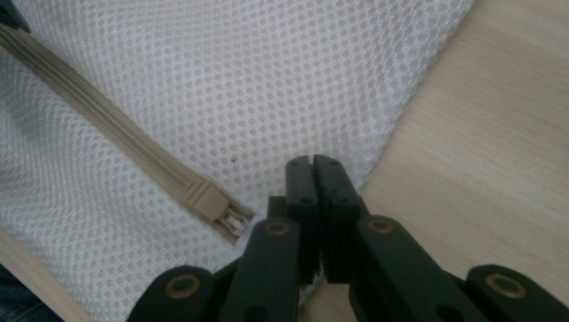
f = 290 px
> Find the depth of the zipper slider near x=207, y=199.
0.100 m
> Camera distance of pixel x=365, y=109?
0.097 m
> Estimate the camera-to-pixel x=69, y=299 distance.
0.127 m
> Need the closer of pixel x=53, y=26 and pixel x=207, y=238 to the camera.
Pixel x=207, y=238
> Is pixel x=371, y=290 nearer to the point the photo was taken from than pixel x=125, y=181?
Yes
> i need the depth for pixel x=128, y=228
0.112 m
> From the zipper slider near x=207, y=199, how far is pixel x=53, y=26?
0.118 m
